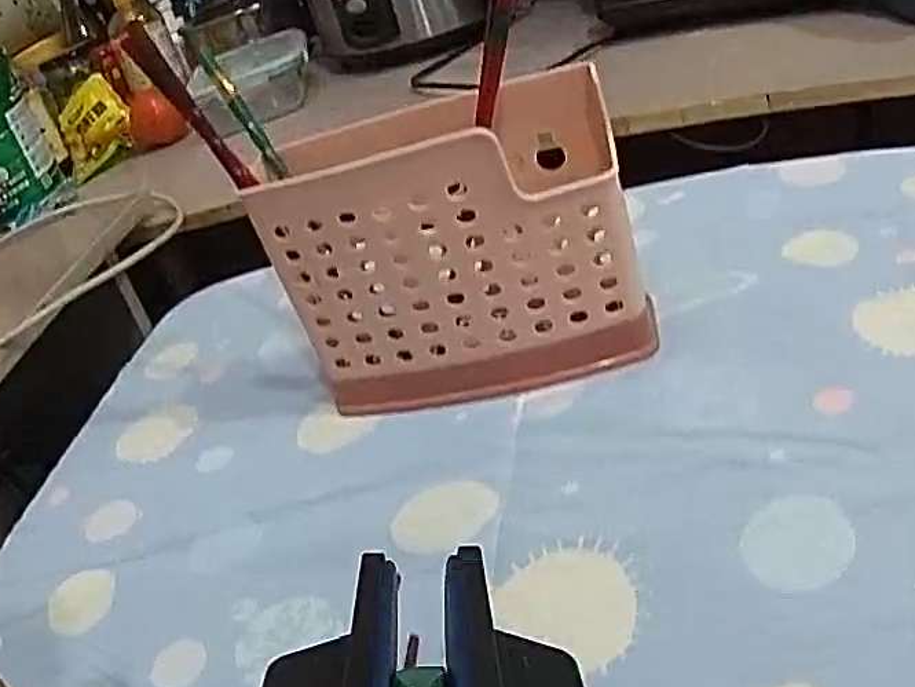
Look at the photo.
Input: Camera-to-pink basket range?
Output: ~41.7 cm
Input: Determine the physical width of the pink basket.
Output: ~17.9 cm
